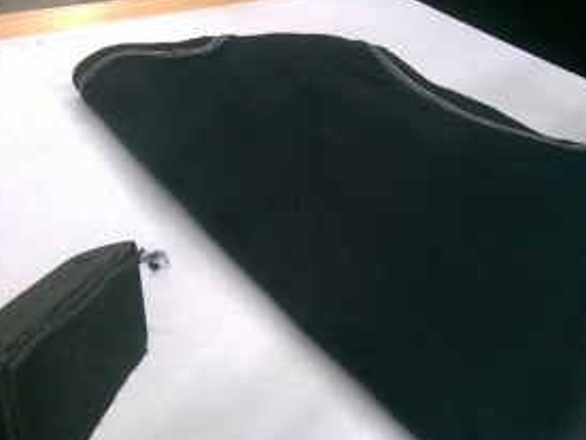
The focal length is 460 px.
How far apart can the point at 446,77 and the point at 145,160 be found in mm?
277

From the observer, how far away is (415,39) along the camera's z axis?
46.0cm

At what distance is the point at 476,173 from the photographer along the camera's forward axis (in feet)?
0.92

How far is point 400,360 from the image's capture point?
0.18 metres

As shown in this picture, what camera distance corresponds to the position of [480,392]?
17.7cm

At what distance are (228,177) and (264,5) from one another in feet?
0.99

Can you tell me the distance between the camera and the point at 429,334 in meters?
0.19

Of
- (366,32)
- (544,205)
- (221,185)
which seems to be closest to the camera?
(221,185)

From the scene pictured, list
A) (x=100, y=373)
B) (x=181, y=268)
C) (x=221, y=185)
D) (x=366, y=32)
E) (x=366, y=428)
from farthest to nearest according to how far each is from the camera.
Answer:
(x=366, y=32)
(x=221, y=185)
(x=181, y=268)
(x=366, y=428)
(x=100, y=373)

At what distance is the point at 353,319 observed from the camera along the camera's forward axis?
192 millimetres

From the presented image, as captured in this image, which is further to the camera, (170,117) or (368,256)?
(170,117)

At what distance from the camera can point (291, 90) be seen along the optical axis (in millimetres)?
312

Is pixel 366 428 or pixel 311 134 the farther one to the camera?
pixel 311 134

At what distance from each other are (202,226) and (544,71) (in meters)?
0.39

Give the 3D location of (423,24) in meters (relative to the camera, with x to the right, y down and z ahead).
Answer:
(0.142, -0.212, 0.495)

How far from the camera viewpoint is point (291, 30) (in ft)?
1.43

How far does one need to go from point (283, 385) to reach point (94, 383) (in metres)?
0.11

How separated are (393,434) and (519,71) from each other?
0.39m

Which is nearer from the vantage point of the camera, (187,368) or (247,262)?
(187,368)

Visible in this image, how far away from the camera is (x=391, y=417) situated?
0.565 feet

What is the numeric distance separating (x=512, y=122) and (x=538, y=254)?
0.14 m

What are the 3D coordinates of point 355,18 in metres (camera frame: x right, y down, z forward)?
(0.066, -0.211, 0.481)

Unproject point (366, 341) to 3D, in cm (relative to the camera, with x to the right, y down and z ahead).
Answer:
(3.0, 5.0, 18.7)
